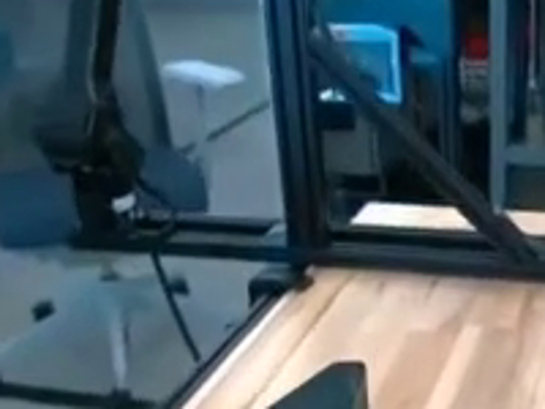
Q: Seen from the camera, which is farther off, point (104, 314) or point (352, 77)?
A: Point (104, 314).
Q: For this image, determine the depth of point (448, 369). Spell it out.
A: Sixty-nine centimetres.
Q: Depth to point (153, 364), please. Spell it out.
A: Two hundred thirty-nine centimetres.
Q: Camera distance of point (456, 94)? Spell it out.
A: Two hundred seventy-eight centimetres.
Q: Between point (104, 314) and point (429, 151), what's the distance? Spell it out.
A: One hundred ninety-seven centimetres.
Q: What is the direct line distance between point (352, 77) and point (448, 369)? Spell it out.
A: Twenty-nine centimetres.
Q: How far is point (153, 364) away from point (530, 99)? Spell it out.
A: One hundred sixty-two centimetres.
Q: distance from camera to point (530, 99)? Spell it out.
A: Three hundred ten centimetres.
